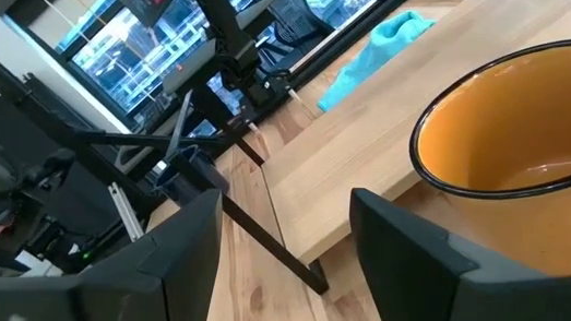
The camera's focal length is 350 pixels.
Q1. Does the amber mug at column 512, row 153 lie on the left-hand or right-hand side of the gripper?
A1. right

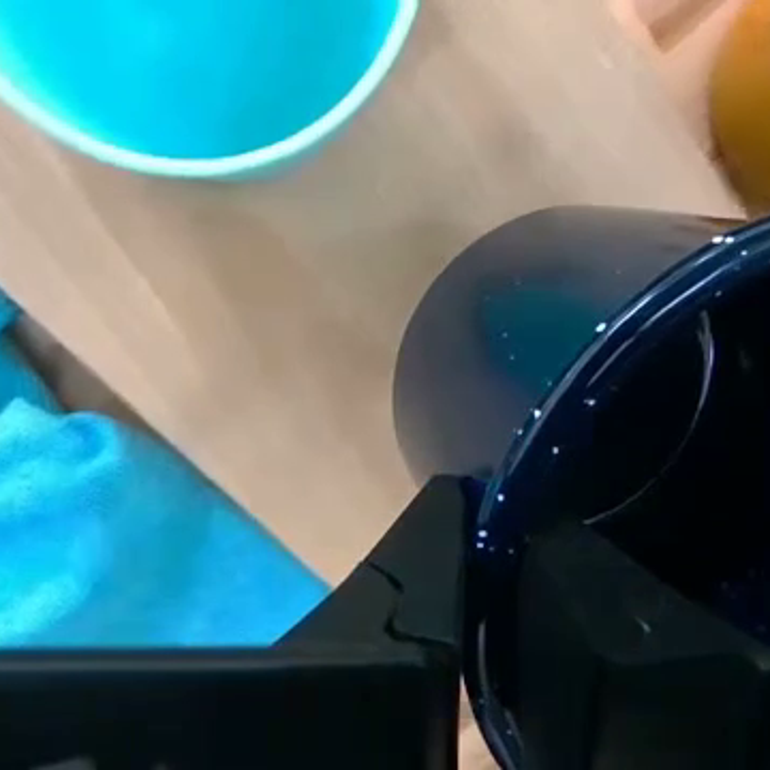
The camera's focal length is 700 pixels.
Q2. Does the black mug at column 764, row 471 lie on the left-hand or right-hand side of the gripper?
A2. right

